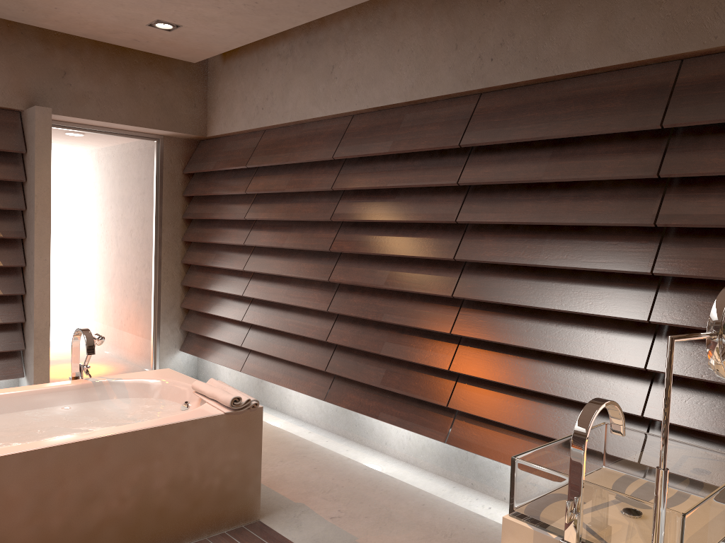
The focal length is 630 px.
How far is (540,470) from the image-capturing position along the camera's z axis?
4.06ft

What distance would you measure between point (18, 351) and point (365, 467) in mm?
2606

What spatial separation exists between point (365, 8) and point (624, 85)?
1.73 metres

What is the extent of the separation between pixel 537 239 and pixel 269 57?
2556 mm

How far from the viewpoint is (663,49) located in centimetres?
248

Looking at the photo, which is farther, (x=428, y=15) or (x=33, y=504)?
(x=428, y=15)

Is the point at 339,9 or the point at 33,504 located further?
the point at 339,9

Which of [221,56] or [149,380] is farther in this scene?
[221,56]

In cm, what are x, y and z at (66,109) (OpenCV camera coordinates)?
(-207, -113, 440)

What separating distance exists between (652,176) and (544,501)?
1657 millimetres

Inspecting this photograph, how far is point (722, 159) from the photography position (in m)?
2.28

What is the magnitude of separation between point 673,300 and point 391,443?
6.29 ft

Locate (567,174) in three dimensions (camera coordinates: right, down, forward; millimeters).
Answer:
(885, -417, 2710)

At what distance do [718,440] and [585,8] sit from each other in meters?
1.85

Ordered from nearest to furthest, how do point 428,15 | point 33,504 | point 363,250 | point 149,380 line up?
point 33,504 → point 149,380 → point 428,15 → point 363,250

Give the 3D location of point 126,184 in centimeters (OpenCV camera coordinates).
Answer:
(-188, -70, 501)

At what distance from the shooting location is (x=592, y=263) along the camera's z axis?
104 inches

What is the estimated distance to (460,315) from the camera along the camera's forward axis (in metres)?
3.20

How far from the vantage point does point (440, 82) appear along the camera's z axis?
3314 millimetres

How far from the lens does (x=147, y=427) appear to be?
7.72ft

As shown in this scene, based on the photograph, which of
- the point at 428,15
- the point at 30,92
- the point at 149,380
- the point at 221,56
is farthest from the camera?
the point at 221,56

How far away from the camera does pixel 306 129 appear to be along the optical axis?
4244 mm

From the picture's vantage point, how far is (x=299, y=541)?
2.55 m
